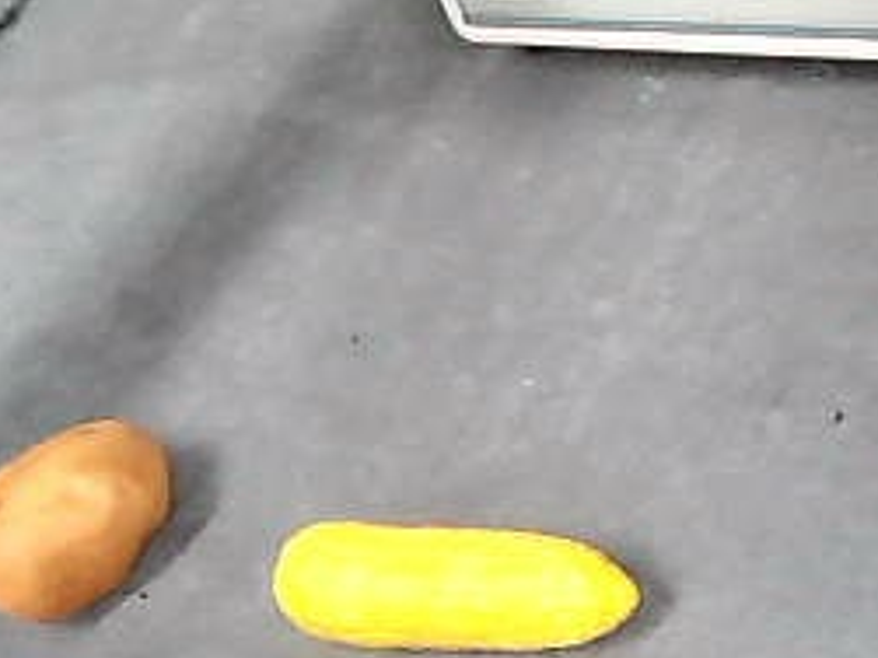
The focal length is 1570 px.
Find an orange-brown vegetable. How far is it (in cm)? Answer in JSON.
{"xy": [61, 519], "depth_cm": 59.9}
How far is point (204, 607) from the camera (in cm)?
61.3
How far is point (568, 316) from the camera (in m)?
0.631
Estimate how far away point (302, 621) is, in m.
0.560
